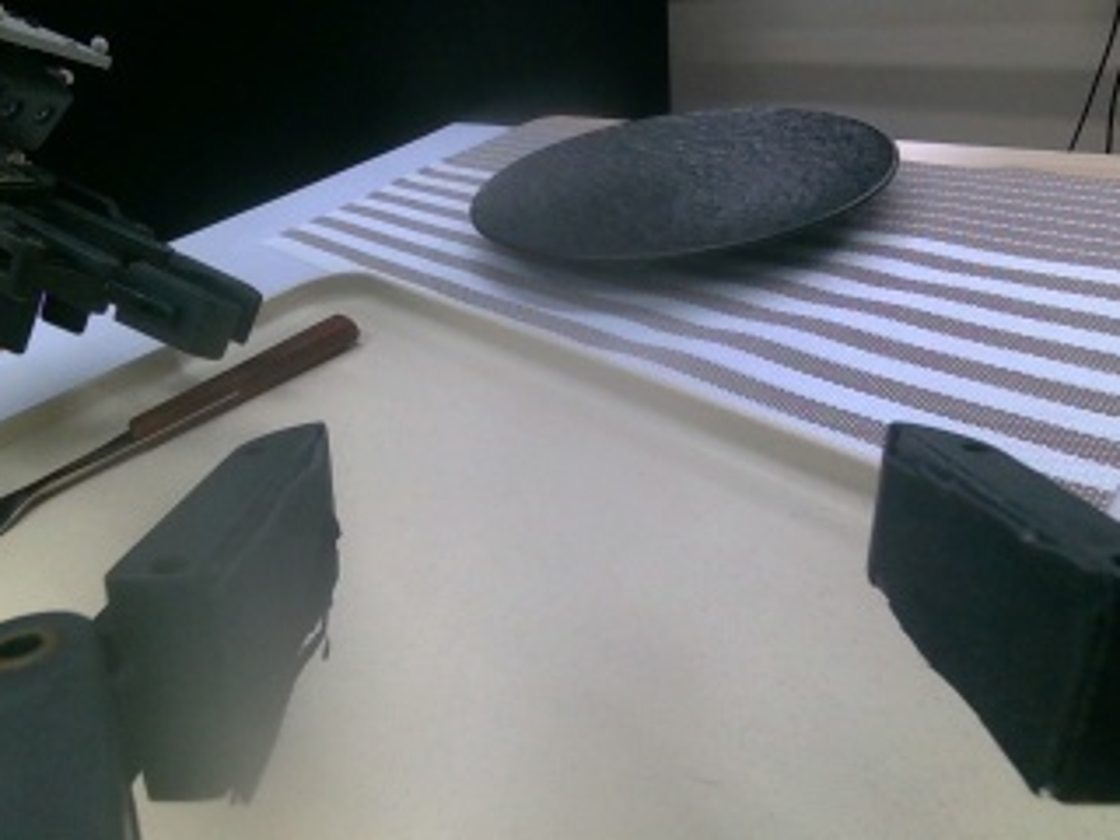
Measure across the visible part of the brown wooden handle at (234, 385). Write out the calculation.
Real span ≈ 9.6 cm
Edge pixels: (131, 437), (354, 326)
Span in the image = √((354 - 131)² + (437 - 326)²) = 249 px
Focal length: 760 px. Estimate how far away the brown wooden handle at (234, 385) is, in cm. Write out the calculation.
Depth = focal length · real span / span in the image = 760 · 9.6 / 249 = 29.3 cm
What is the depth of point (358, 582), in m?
0.211
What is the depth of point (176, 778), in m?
0.069
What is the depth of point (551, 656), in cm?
17.9
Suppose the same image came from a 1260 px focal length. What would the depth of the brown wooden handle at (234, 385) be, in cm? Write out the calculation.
Depth = focal length · real span / span in the image = 1260 · 9.6 / 249 = 48.6 cm
